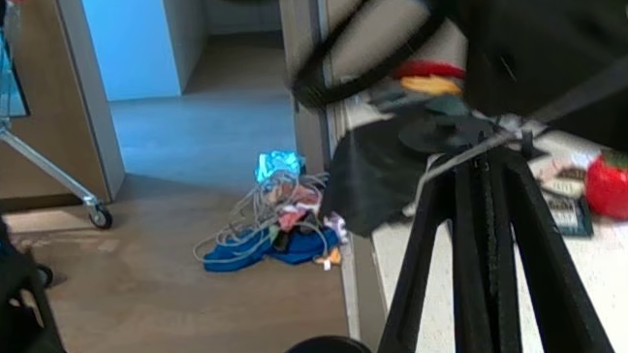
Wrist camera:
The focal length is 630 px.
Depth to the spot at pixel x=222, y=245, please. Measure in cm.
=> ~225 cm
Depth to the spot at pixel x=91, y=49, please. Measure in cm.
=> ~259 cm
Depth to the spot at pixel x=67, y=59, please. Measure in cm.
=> ~240 cm
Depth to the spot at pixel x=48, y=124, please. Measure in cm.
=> ~251 cm
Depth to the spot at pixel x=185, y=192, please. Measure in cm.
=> ~274 cm
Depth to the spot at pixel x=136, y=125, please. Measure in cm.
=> ~355 cm
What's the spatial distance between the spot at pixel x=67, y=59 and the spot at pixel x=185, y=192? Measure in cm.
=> ~68 cm
